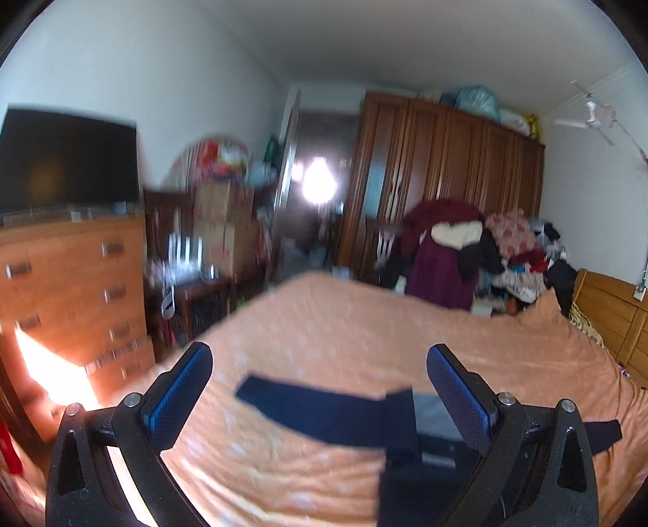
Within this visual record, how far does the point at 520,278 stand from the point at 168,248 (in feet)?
8.851

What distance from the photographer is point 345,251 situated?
102.48 inches

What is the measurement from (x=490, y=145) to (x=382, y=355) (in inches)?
97.63

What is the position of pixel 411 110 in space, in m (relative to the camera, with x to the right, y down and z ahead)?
(0.904, -1.597, 2.221)

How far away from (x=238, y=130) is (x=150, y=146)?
3.762 ft

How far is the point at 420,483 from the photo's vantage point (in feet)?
1.055

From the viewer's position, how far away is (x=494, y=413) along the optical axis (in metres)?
0.054

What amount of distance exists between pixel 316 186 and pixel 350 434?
2.830m

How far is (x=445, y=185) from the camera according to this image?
2.261m

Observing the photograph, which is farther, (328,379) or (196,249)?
(196,249)

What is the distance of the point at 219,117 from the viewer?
80.29 inches

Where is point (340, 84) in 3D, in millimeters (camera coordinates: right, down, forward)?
(224, -2340, 2766)

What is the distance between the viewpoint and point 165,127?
1502mm

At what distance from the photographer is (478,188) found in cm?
216.7

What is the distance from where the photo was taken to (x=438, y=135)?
2.195 metres

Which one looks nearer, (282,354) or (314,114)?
(282,354)

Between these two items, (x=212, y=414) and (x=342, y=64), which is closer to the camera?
(x=212, y=414)

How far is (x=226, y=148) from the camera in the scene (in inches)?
79.59

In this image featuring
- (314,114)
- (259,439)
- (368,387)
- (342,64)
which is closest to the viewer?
(259,439)

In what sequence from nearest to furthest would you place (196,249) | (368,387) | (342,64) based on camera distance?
(368,387) → (196,249) → (342,64)

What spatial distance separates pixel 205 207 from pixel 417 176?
6.399 ft

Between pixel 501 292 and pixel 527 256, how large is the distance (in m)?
0.389

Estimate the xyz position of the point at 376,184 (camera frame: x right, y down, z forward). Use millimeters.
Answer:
(525, -789, 2444)
